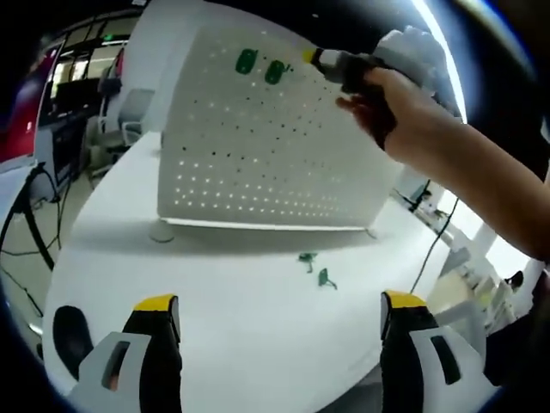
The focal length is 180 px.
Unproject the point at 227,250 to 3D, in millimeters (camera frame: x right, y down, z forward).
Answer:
(-94, 74, 325)

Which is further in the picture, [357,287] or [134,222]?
[357,287]

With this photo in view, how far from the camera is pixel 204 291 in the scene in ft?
0.769

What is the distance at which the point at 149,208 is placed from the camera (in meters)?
0.323

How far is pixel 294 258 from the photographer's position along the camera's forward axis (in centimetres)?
37.7

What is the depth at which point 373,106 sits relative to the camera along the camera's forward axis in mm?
158

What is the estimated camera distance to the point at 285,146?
32.9 cm

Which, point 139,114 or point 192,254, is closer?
point 192,254

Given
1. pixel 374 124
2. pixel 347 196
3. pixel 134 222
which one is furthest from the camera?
pixel 347 196

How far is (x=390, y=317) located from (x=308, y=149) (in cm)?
33.3

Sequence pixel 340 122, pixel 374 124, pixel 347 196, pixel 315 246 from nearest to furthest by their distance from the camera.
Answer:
pixel 374 124 → pixel 340 122 → pixel 315 246 → pixel 347 196

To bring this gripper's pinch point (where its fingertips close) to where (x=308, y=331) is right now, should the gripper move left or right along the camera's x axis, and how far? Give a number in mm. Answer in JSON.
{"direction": "right", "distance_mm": 49}

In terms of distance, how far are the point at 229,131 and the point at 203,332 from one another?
0.297 meters

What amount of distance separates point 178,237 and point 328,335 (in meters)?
0.313

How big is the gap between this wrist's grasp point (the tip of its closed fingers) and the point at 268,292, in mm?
175

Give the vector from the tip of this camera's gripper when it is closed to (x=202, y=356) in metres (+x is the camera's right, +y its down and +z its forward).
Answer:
(-0.087, 0.122, 0.027)

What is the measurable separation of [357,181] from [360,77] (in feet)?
1.213

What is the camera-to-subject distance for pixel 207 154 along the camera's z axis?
0.911 feet

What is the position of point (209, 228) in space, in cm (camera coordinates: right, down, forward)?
(-14.1, 3.6, 35.7)

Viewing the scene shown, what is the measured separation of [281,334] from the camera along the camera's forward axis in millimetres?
218

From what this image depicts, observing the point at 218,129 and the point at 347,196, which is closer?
the point at 218,129

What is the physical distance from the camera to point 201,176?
0.296m

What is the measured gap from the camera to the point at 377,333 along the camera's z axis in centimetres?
25.5

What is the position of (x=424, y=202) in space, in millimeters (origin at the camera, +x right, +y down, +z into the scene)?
(3297, -181, 3119)

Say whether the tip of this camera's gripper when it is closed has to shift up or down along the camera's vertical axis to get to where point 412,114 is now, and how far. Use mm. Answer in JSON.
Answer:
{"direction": "up", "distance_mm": 121}

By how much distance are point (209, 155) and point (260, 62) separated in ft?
0.580

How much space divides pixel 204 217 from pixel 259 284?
0.170 meters
